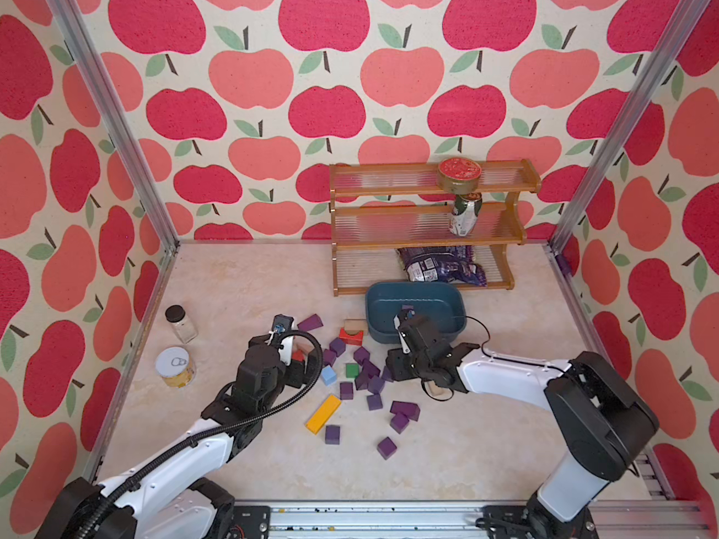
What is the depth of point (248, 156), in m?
1.054
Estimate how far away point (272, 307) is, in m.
1.087
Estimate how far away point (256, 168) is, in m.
1.080
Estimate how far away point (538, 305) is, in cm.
109.1
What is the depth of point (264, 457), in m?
0.842
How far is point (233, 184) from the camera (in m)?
1.113
